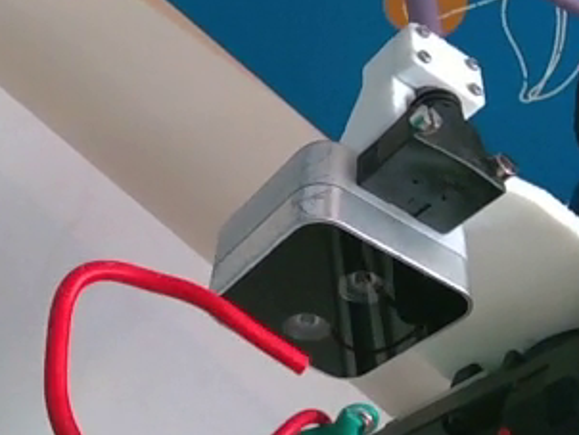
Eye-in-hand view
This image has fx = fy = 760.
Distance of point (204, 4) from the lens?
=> approx. 63 cm
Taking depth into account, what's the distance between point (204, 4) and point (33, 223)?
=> approx. 24 cm
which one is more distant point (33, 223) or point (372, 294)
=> point (33, 223)
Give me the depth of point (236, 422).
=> approx. 50 cm
